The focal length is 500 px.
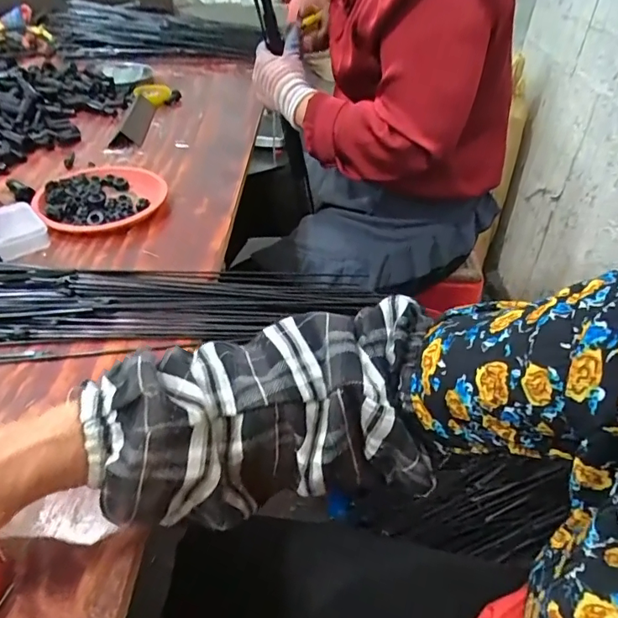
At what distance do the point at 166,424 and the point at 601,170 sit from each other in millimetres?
1254

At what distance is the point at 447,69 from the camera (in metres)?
0.635

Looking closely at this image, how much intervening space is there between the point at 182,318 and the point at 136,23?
102.2cm

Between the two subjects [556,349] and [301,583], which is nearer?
[556,349]

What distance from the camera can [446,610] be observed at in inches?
19.66

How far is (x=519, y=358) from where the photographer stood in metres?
0.228

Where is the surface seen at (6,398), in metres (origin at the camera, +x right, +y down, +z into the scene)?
(-0.244, 0.072, 0.401)

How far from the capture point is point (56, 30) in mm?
1191

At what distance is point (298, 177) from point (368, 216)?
21.7 cm

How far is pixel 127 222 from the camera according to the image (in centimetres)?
58.4

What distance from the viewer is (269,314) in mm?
479

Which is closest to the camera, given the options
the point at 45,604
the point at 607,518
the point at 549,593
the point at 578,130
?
the point at 607,518

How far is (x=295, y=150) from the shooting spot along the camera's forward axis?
3.067 feet

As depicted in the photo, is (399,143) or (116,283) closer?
(116,283)

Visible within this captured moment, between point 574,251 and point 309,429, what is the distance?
1.271m

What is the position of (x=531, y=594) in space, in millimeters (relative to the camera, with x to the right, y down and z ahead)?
(112, 144, 251)

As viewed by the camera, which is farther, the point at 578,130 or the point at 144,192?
the point at 578,130

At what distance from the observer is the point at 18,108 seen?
794mm

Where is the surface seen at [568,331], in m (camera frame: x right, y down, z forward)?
(0.113, 0.010, 0.217)

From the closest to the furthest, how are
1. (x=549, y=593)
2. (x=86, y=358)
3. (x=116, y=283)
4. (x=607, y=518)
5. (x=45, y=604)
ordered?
(x=607, y=518)
(x=549, y=593)
(x=45, y=604)
(x=86, y=358)
(x=116, y=283)

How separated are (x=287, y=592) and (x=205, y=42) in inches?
44.11

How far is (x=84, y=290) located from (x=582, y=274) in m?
1.254

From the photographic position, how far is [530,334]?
0.229 m
